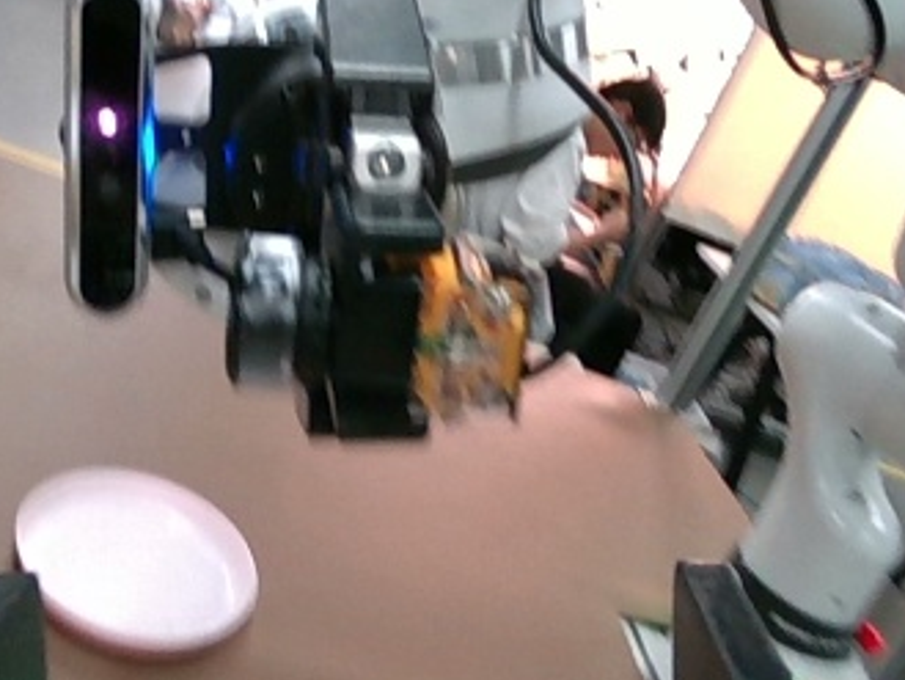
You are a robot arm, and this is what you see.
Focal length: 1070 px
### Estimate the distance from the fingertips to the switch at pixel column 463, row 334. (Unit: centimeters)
~19.8 cm

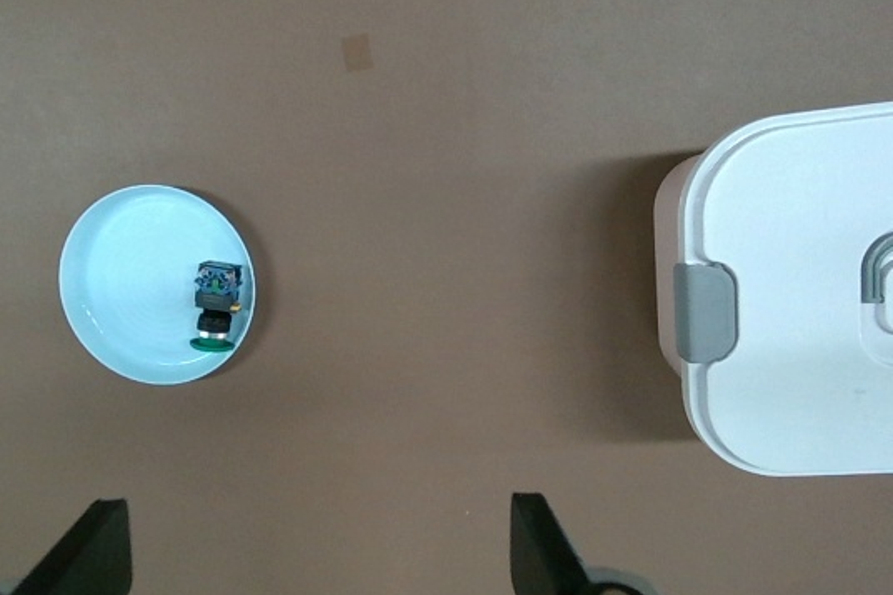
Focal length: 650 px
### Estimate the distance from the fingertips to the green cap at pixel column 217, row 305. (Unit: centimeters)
~42.6 cm

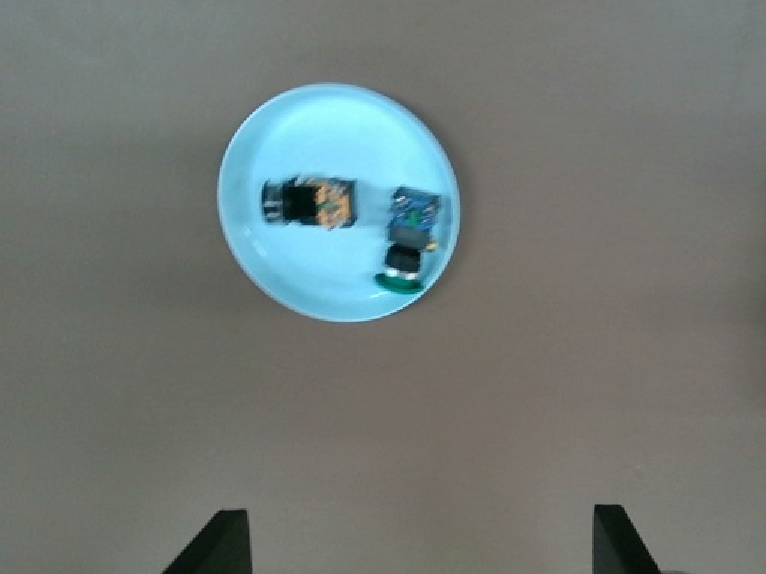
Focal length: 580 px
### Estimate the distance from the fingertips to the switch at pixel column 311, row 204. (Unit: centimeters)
~31.5 cm

